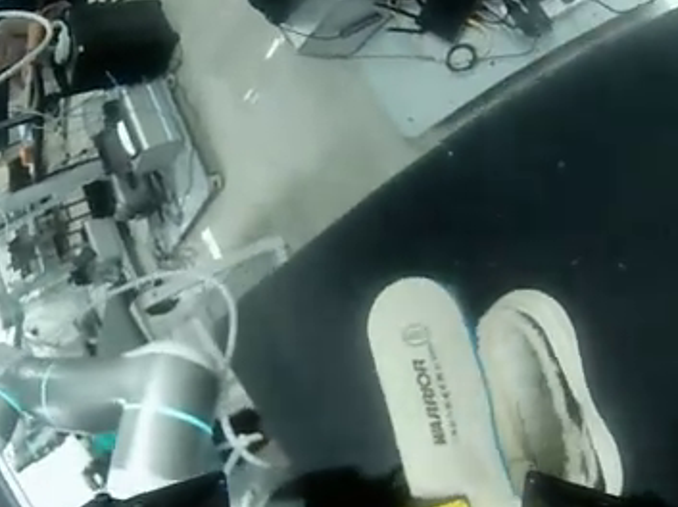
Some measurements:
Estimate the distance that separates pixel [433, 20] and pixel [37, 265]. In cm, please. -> 356.2 centimetres
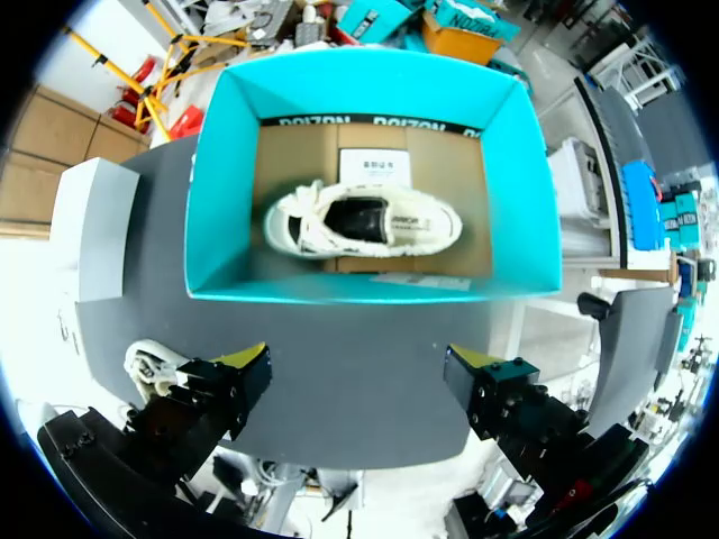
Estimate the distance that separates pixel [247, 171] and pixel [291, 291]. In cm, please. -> 21.8 centimetres
